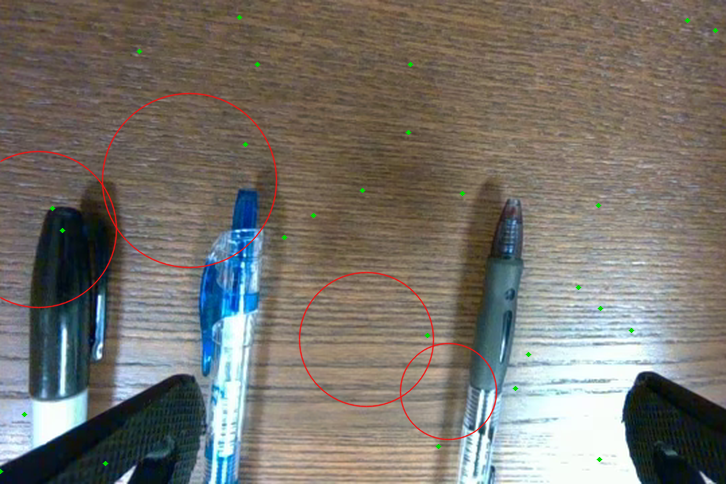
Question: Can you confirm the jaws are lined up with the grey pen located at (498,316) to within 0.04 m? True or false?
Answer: True.

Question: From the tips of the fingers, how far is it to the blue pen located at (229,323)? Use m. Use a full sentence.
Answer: From the end effector fingertips to the blue pen located at (229,323) it is 0.057 m.

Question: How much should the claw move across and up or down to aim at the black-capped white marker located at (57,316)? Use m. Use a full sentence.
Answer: To point right at the black-capped white marker located at (57,316), I need to shift 0.092 m to the left and 0.007 m up.

